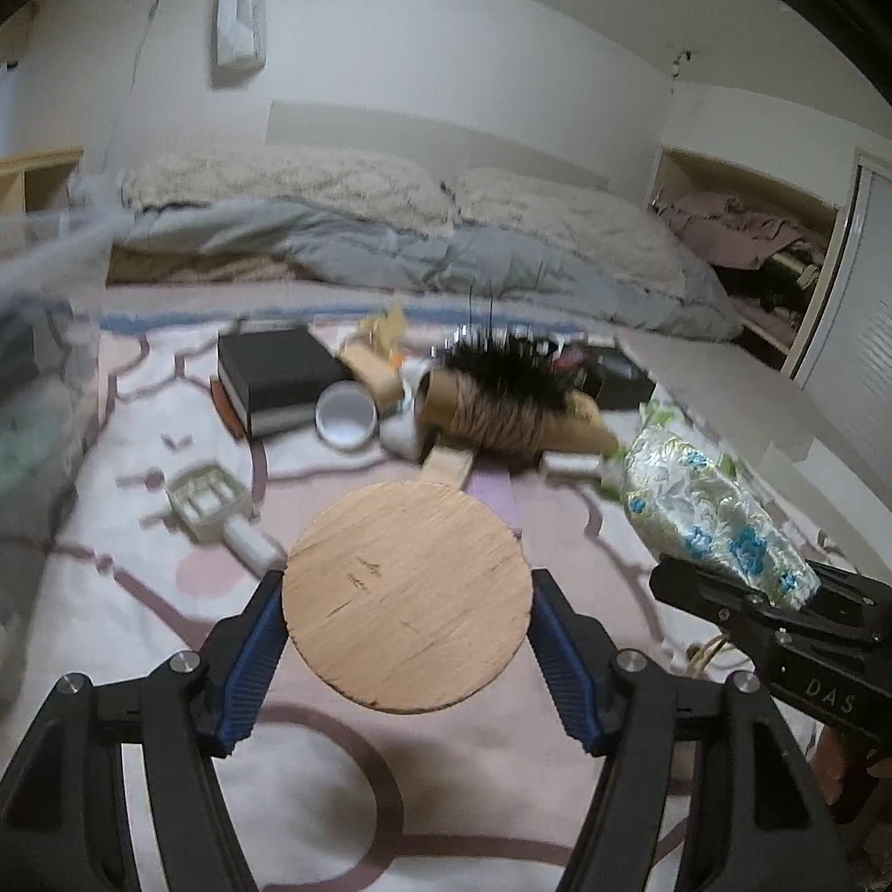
The white round cup is roughly 0.053 meters across.
Measured from the camera, the pale purple strip is 0.332 meters away.
From the viewpoint of this photo, the round wooden disc is 0.102 meters away.
Comparing how far the black box and the pink-and-white patterned blanket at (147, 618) are from the camera, the nearer is the pink-and-white patterned blanket.
Between the rumpled grey duvet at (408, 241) and the white round cup, the nearer to the camera turns out to be the white round cup.
